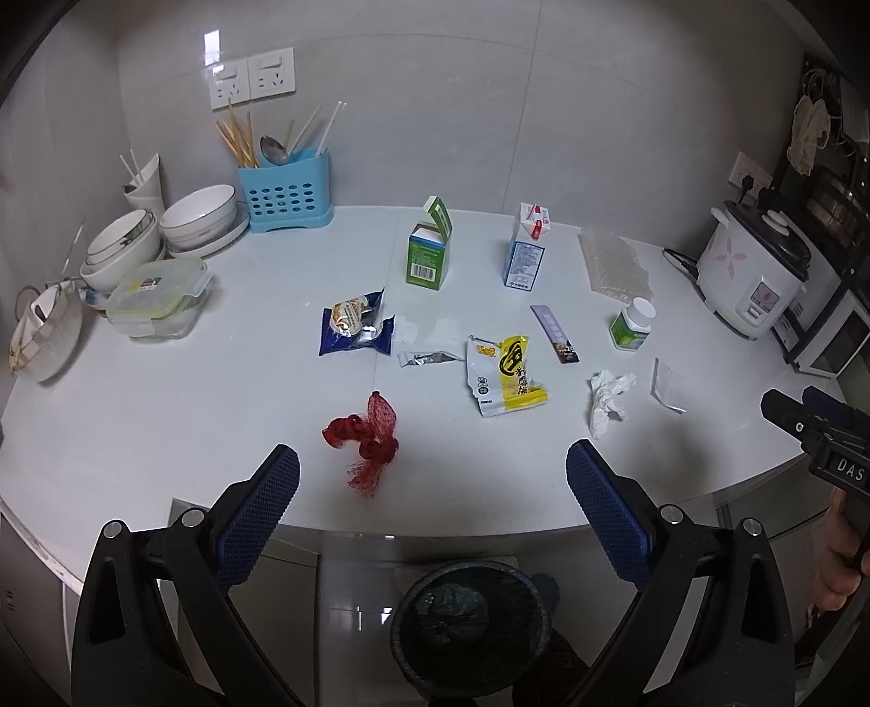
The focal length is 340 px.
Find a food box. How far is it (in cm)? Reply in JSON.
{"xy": [155, 296], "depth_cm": 32.2}
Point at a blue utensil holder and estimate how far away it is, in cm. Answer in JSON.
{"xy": [285, 187], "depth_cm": 46.2}
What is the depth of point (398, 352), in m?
0.374
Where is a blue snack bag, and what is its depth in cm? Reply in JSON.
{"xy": [353, 323], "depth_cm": 36.1}
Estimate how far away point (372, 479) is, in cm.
26.9
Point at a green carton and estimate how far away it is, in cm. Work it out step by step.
Position in the image: (430, 250)
Edge pixels: (408, 239), (450, 245)
Apparent span = sqrt((450 - 408)**2 + (245 - 239)**2) = 42 px
True span ~ 5.2 cm
Depth = focal length * true span / apparent span = 340 * 5.2 / 42 = 42.1 cm
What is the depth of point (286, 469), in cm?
9.4
